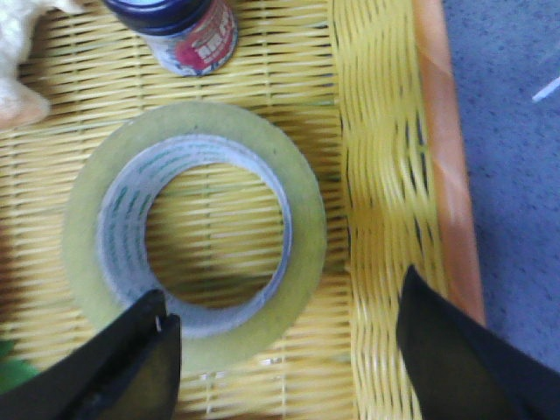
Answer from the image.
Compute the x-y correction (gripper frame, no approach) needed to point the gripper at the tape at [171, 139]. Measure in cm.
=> 4.9 cm left, 3.0 cm up.
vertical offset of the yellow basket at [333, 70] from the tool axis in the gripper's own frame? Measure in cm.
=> 5.4 cm up.
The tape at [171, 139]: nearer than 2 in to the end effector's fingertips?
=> No.
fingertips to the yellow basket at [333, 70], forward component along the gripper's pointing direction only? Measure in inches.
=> Around 5.8 in.
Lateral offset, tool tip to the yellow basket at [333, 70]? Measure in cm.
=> 2.7 cm right.
